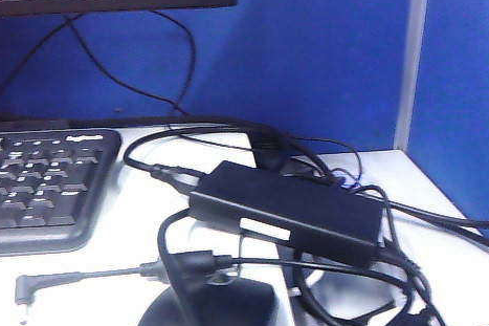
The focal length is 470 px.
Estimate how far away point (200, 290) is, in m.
0.227
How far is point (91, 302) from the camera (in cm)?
27.2
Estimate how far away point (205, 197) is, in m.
0.325
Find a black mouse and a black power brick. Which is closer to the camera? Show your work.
Black mouse: at (237, 308), depth ≈ 21.7 cm
Black power brick: at (330, 222), depth ≈ 31.4 cm
Compare the depths: 21.7 < 31.4
Closer: black mouse
